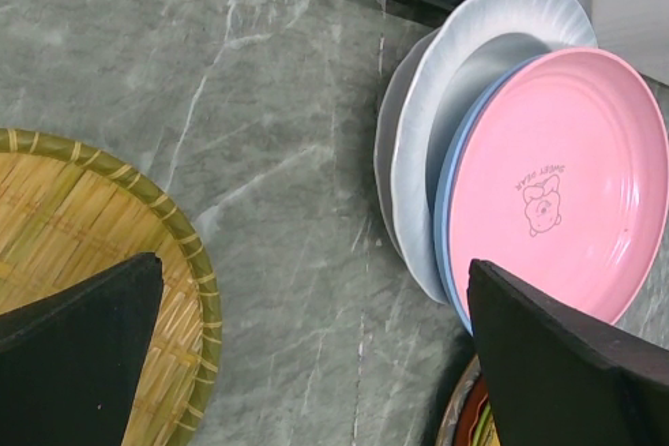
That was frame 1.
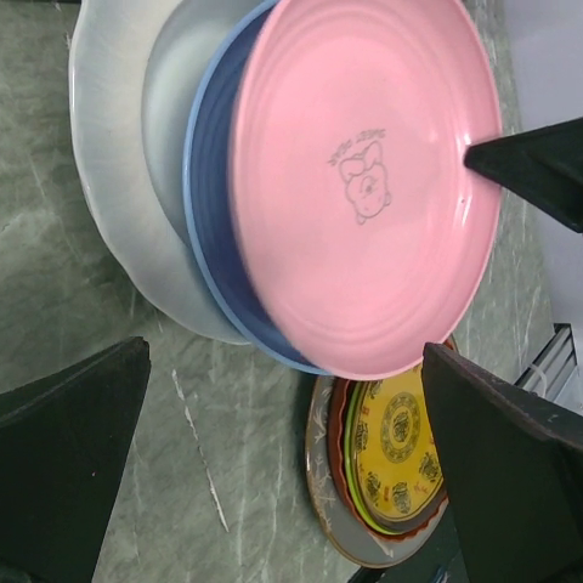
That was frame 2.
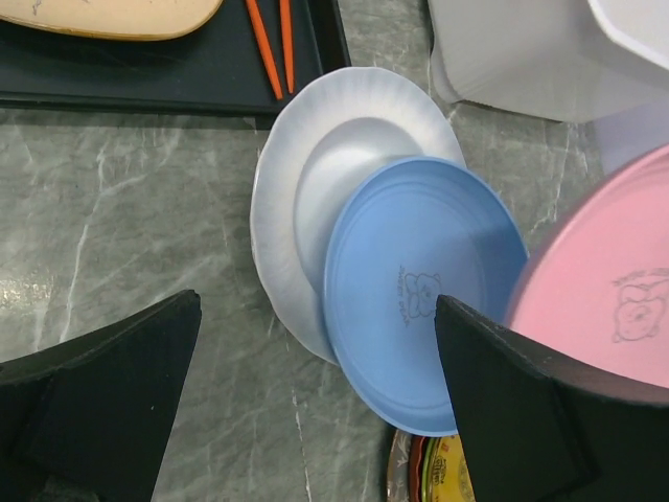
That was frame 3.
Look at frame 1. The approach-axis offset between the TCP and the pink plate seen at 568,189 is 159 mm.
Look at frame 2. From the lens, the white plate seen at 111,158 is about 179 mm away.
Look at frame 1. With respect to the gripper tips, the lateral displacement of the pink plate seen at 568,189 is 163 mm to the right.
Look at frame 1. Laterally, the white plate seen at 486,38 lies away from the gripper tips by 89 mm to the right.
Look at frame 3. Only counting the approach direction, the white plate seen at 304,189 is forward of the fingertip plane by 121 mm.
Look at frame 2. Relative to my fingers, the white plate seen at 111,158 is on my left.
